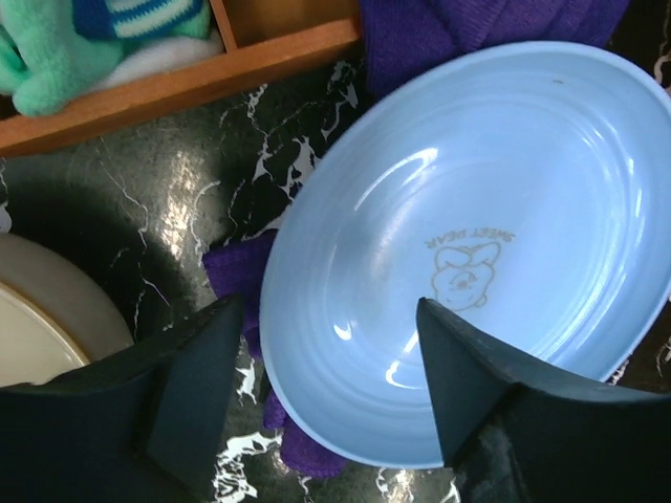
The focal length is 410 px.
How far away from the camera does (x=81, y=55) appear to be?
0.363ft

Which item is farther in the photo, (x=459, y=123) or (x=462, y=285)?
(x=462, y=285)

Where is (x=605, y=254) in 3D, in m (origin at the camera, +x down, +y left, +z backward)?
(-0.001, -0.131, -0.197)

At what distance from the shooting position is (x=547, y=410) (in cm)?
6.0

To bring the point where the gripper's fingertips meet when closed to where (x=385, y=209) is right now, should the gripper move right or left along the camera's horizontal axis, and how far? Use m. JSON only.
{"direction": "right", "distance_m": 0.021}

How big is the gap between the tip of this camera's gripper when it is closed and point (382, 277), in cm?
3.8

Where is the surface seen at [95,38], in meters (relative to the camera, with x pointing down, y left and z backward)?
(-0.063, 0.070, -0.118)

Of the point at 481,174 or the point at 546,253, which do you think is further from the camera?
the point at 546,253

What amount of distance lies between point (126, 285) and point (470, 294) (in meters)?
0.161

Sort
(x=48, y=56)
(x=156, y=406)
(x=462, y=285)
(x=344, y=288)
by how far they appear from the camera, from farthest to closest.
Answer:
(x=462, y=285) > (x=344, y=288) > (x=48, y=56) > (x=156, y=406)

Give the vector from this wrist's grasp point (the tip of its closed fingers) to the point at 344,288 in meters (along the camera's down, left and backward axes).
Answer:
(-0.005, -0.005, -0.024)

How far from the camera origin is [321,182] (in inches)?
5.18

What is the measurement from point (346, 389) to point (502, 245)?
0.327ft

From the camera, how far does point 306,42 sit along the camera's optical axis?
12.5cm

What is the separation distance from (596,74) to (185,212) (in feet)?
0.558

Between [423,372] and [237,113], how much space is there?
15.2cm

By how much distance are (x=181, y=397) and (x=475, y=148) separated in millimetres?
138

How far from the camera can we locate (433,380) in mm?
126

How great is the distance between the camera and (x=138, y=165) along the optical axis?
0.565 ft

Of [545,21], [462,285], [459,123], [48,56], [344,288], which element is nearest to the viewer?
[48,56]

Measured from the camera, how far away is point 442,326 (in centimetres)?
11.6

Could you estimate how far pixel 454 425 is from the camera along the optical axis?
0.104 meters

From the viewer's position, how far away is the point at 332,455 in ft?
0.664

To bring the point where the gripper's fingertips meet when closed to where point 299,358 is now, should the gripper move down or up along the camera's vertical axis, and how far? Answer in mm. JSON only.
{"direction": "down", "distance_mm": 23}

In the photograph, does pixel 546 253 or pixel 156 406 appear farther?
pixel 546 253

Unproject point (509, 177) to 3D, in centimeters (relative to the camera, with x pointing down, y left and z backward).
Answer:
(-3.3, -7.4, -17.5)

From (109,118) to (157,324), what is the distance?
99mm
